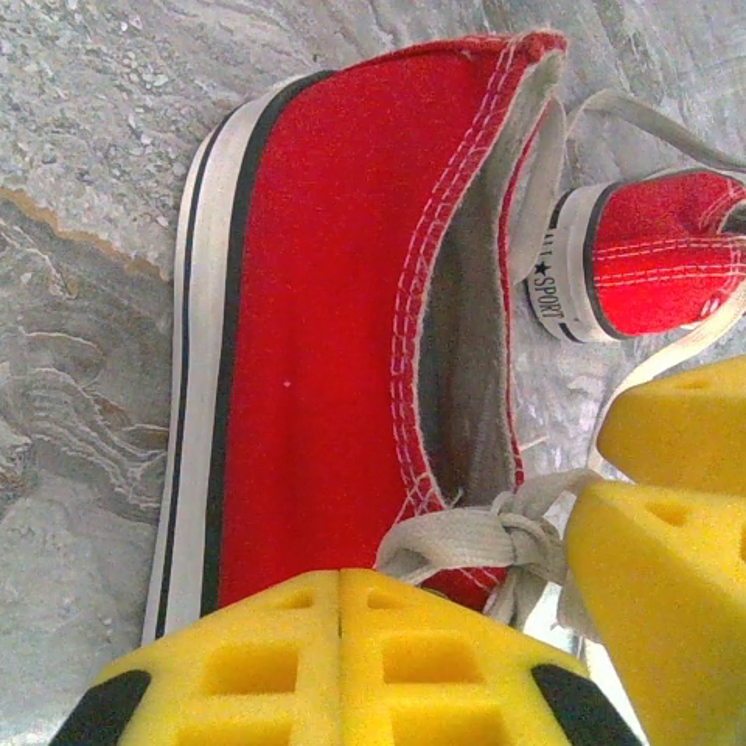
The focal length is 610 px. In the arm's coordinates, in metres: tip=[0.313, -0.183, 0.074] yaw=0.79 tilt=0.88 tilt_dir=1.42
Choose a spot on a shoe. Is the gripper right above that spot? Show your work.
Shoe: at (345, 201)
Spot straight below the gripper: (208, 558)
Offset right in the picture ≈ 0.016 m
Offset up in the picture ≈ 0.068 m
Picture right, in the arm's axes = (cos(yaw), sin(yaw)) = (cos(0.79), sin(0.79)) = (0.704, 0.710)
Picture up, in the arm's axes = (-sin(yaw), cos(yaw)) = (-0.710, 0.704)
Move = offset right × picture right + offset up × picture up = 0.016 × (0.704, 0.710) + 0.068 × (-0.710, 0.704) = (-0.037, 0.059) m
New position = tip + move = (0.313, -0.183) + (-0.037, 0.059) = (0.276, -0.124) m
Length of the move = √((-0.037)² + 0.059²) = 0.070 m
Lined up (within 0.02 m)? 0.070 ≥ 0.02, so no
